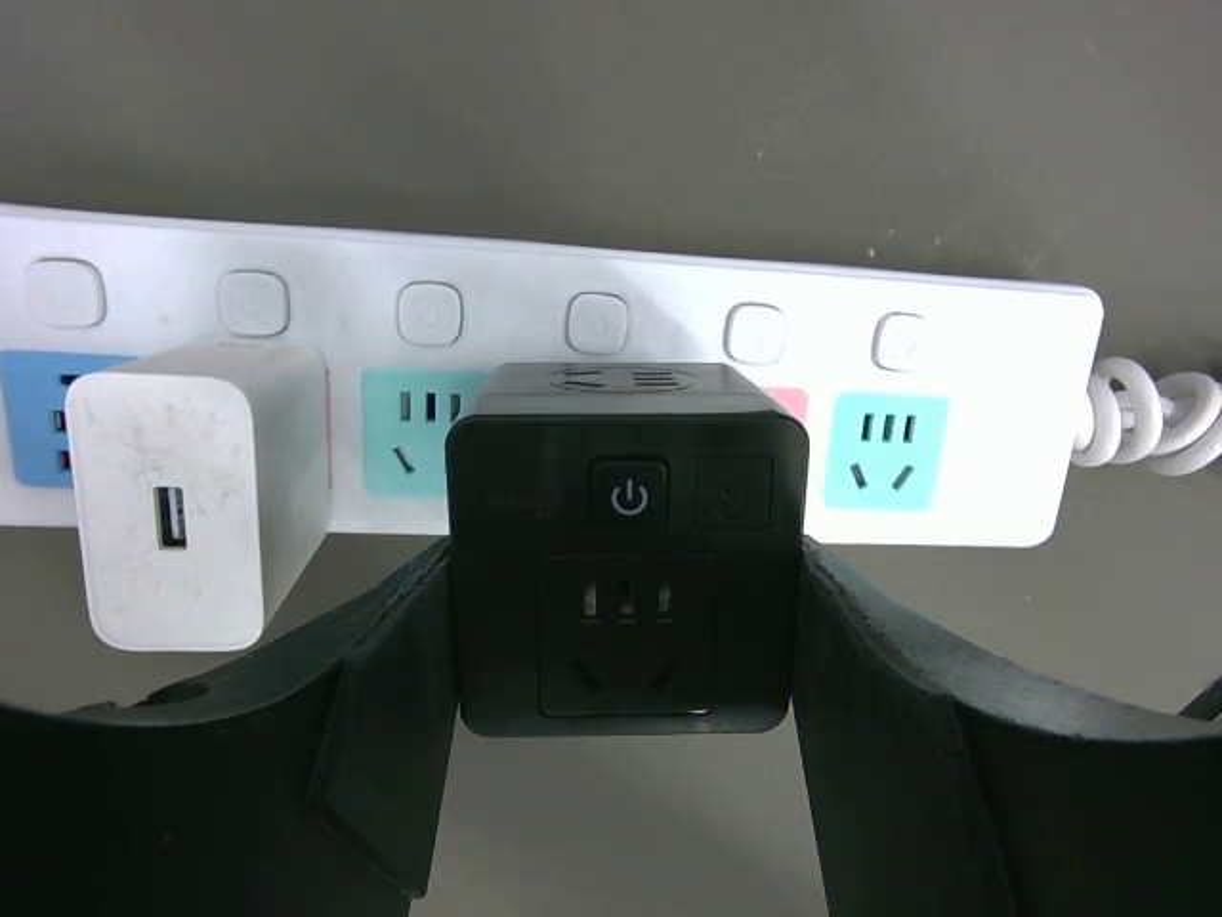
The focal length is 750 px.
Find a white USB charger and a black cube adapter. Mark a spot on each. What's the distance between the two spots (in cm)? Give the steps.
White USB charger: at (197, 440), depth: about 13.5 cm
Black cube adapter: at (631, 497), depth: about 12.0 cm
Offset across the image: about 7.9 cm
Depth offset = 13.5 - 12.0 = 1.5 cm
Total distance = sqrt(offset across the image^2 + depth offset^2) = sqrt(7.9^2 + 1.5^2) = 8.0 cm
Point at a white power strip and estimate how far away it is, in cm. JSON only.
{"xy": [936, 390], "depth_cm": 20.9}
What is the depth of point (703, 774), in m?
0.270
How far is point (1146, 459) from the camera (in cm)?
24.2
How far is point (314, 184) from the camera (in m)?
0.200
